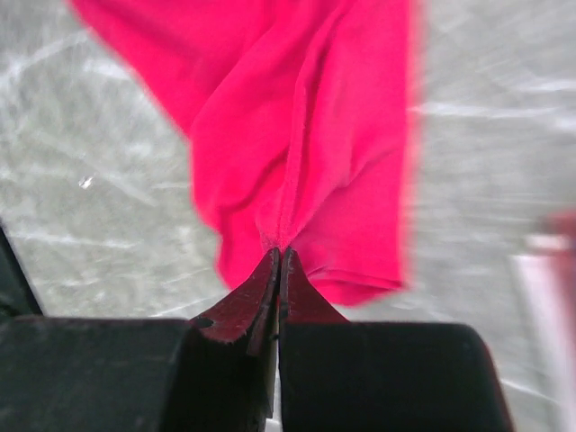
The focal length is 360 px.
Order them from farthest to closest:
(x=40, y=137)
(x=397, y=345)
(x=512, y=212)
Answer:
(x=512, y=212)
(x=40, y=137)
(x=397, y=345)

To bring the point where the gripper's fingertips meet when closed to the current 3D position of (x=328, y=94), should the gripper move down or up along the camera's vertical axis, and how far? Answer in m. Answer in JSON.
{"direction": "up", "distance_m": 0.098}

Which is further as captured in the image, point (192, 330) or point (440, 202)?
point (440, 202)

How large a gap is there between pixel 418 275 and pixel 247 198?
14.9 centimetres

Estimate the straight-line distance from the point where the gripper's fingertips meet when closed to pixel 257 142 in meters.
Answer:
0.122

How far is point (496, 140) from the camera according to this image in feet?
0.862

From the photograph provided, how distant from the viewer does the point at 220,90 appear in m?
0.236

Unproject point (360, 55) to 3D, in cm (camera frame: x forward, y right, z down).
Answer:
(24.0, 4.4, -10.8)

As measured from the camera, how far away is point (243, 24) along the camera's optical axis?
23.4cm

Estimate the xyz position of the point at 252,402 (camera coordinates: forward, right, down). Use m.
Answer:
(0.066, -0.008, 0.035)

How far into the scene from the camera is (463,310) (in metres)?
0.292

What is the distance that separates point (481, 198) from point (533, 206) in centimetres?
4.3

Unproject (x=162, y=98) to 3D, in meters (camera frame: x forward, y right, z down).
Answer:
(0.246, -0.093, -0.081)

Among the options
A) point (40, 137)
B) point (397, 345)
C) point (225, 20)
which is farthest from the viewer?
point (40, 137)

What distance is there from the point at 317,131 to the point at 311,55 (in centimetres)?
5.0

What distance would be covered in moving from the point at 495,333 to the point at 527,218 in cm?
10.1

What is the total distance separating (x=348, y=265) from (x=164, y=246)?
14.2cm

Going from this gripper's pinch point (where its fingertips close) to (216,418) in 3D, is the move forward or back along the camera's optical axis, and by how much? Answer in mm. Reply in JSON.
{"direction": "back", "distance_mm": 103}

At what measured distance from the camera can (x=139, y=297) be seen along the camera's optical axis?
0.922ft

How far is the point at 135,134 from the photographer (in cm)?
25.5

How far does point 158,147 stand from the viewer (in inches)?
10.12

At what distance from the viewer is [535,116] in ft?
0.853

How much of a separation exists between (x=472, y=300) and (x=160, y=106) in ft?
0.935

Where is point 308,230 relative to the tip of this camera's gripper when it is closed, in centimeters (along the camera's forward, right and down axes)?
(11.1, 1.5, -0.6)

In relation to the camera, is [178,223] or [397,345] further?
[178,223]

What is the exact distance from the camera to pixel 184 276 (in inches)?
10.96

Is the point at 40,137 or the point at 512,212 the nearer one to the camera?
the point at 40,137
